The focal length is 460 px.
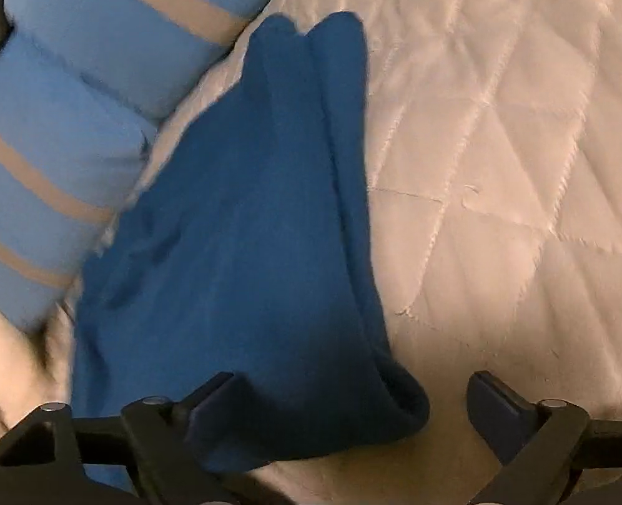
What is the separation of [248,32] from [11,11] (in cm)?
34.8

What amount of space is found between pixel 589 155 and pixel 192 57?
476mm

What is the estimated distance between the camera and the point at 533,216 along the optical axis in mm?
145

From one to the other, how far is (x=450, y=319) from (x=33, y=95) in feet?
2.12

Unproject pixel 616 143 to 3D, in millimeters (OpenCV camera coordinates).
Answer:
(98, -37, 125)

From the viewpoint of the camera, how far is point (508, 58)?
172 mm

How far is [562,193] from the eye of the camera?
5.44 inches

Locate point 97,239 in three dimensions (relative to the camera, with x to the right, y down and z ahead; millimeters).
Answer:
(-362, -24, 736)

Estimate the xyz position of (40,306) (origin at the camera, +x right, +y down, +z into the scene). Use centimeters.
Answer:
(-53.4, 10.0, 80.8)

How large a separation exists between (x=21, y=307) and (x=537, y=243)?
0.93 meters

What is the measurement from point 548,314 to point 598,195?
0.137 ft

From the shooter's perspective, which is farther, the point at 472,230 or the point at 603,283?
the point at 472,230

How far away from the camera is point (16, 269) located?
0.74 metres

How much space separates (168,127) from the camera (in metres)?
0.58

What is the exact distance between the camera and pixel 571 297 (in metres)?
0.13

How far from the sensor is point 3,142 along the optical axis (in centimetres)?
59.3

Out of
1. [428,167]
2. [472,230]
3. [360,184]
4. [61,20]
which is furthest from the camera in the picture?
[61,20]

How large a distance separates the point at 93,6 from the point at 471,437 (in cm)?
56.1

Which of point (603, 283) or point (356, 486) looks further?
point (356, 486)

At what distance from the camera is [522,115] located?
159 millimetres

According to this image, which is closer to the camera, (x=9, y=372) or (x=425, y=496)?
(x=425, y=496)

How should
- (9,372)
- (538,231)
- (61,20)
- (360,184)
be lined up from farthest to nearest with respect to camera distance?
(9,372)
(61,20)
(360,184)
(538,231)

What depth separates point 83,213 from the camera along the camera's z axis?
2.215 feet
